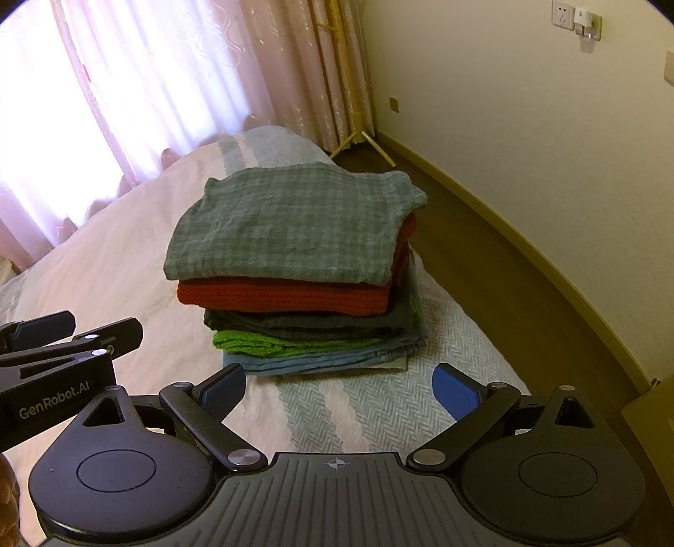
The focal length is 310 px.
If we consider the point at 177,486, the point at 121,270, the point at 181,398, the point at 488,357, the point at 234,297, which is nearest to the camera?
the point at 177,486

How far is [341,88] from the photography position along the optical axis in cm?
152.0

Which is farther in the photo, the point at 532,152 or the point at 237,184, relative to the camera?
the point at 532,152

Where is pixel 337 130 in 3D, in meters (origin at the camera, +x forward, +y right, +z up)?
(1.698, 0.026, 0.992)

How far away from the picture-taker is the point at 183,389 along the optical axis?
88mm

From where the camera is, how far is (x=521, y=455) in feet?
0.173

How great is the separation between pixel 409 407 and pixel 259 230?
316mm

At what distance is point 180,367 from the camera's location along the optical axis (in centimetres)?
53.4

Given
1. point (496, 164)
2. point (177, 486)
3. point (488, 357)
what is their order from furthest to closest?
1. point (496, 164)
2. point (488, 357)
3. point (177, 486)

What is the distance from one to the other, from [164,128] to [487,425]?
1.751 m

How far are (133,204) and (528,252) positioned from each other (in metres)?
1.601

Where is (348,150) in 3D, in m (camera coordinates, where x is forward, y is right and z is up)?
(1.834, 0.096, 0.921)

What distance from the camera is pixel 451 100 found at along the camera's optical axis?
1132 millimetres

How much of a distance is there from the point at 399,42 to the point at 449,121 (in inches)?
19.31

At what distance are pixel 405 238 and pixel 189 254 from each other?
0.236 m

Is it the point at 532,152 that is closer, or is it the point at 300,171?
the point at 300,171

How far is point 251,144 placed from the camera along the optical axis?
3.108 ft

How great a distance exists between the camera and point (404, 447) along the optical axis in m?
0.394

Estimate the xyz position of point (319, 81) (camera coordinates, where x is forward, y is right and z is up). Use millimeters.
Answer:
(1431, -75, 1175)

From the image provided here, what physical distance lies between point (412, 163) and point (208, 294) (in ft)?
5.563

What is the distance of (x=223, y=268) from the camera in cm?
30.4

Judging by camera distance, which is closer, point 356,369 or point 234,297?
point 234,297

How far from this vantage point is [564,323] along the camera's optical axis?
1035mm
